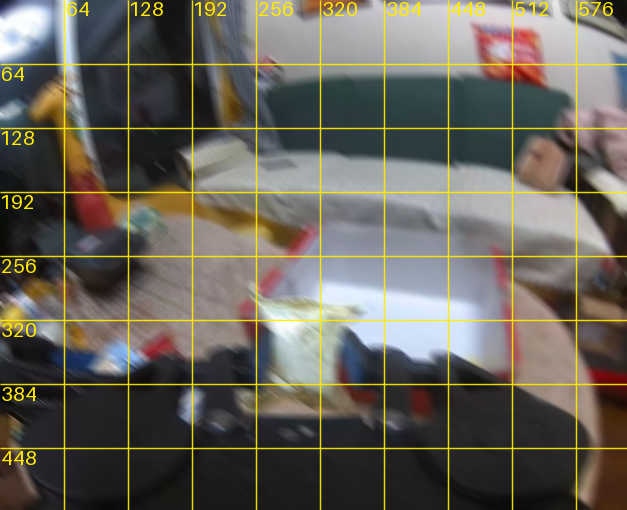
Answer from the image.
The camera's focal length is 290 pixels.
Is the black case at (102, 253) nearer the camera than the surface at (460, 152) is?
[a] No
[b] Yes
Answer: b
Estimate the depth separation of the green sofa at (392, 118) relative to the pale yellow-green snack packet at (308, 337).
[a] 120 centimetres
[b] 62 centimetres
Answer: a
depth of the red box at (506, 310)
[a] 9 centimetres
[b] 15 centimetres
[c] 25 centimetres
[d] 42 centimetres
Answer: c
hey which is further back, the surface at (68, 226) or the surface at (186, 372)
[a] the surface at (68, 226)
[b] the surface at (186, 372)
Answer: a
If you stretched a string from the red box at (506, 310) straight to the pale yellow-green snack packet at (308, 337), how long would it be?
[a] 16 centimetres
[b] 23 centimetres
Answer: b
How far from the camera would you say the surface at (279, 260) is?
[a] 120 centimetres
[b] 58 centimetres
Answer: b
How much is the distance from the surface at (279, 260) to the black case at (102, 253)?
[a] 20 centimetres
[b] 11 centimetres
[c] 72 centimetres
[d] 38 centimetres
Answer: d
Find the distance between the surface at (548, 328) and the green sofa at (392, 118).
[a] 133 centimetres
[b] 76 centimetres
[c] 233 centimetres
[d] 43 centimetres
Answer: a
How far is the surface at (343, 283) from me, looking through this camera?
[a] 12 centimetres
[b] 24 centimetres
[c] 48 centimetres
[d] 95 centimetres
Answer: c
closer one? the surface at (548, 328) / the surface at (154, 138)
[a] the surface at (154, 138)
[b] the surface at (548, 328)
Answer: b
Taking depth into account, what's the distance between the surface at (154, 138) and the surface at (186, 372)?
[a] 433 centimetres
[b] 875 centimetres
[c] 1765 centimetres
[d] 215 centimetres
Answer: d
